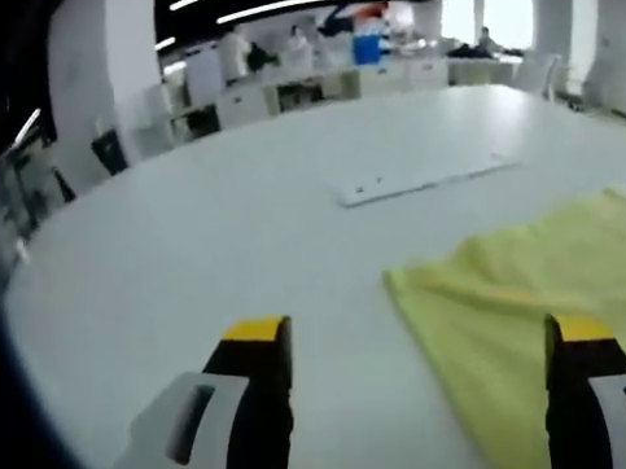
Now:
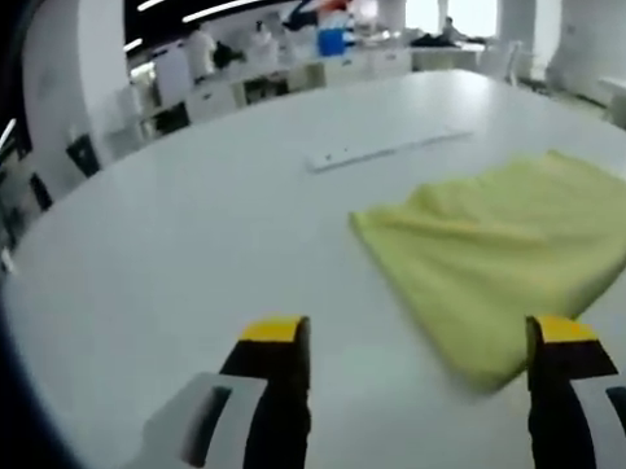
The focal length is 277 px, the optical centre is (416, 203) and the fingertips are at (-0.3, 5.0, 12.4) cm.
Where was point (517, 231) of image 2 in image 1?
[574, 299]
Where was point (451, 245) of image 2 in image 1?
[501, 319]
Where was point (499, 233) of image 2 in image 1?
[554, 303]
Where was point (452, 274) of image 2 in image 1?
[501, 357]
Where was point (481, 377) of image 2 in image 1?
out of view
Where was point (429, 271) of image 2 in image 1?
[475, 354]
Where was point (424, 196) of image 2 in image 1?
[472, 251]
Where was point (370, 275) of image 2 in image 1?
[407, 353]
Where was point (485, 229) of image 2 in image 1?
[539, 298]
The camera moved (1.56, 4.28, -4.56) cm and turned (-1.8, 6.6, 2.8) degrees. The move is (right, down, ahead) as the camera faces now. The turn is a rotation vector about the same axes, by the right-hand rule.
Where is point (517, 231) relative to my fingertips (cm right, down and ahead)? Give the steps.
Same point in image 1: (574, 299)
Lens distortion: too large to triangulate
Depth ≈ 25.8 cm
Right of the camera ≈ 10.0 cm
Down from the camera ≈ 2.7 cm
From the fingertips = (right, down, depth) − fingertips = (10.0, 2.7, 25.8) − (-0.3, 5.0, 12.4) = (10.3, -2.3, 13.4) cm
Would closing now pinch that exact spot? no
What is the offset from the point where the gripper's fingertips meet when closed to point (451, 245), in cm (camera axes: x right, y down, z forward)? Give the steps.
Same point in image 1: (501, 319)
Lens distortion: too large to triangulate
Depth ≈ 24.7 cm
Right of the camera = (x − centre x) × depth / focal length = (451 − 416) × 24.7 / 277 = 3.1 cm
Down from the camera = (y − centre y) × depth / focal length = (245 − 203) × 24.7 / 277 = 3.7 cm
From the fingertips = (right, down, depth) − fingertips = (3.1, 3.7, 24.7) − (-0.3, 5.0, 12.4) = (3.4, -1.3, 12.3) cm
Would closing now pinch that exact spot? no
